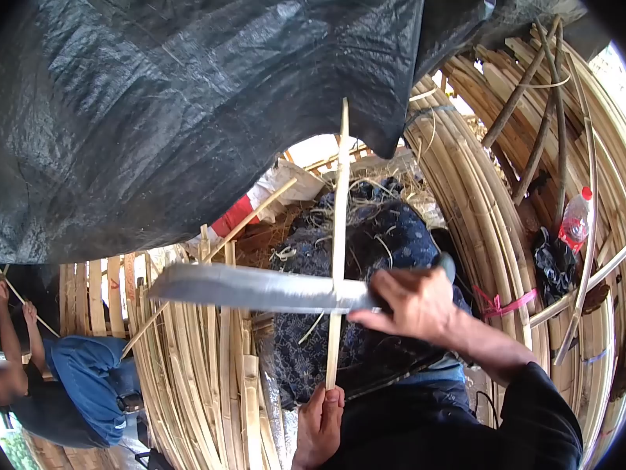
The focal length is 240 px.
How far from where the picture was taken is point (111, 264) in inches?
31.27

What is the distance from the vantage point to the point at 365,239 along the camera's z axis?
0.578m

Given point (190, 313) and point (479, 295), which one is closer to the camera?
point (479, 295)

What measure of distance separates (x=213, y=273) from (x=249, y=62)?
41.6cm

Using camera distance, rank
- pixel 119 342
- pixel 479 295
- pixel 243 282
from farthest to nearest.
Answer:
1. pixel 119 342
2. pixel 479 295
3. pixel 243 282

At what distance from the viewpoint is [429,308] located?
250 mm

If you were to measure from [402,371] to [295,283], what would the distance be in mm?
279

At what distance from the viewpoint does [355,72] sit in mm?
484

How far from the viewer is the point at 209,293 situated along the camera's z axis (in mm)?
225

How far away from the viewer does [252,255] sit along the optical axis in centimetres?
115.8

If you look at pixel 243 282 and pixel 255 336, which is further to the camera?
pixel 255 336

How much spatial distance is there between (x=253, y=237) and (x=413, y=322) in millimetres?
983

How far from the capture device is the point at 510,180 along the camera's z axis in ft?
1.781

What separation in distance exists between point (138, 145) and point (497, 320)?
871mm

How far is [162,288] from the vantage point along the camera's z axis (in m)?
0.208

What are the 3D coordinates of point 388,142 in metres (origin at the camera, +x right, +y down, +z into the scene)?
(0.217, -0.266, 0.631)

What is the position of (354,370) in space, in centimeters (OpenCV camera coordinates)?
(8.3, 25.9, 40.6)

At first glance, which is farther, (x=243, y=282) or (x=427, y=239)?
(x=427, y=239)

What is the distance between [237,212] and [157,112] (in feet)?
1.671

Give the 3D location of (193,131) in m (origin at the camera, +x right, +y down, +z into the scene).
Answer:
(-0.263, -0.232, 0.451)

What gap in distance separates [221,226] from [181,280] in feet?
2.549

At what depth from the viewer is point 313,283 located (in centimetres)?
25.6

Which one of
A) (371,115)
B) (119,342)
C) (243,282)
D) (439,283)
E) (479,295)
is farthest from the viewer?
(119,342)
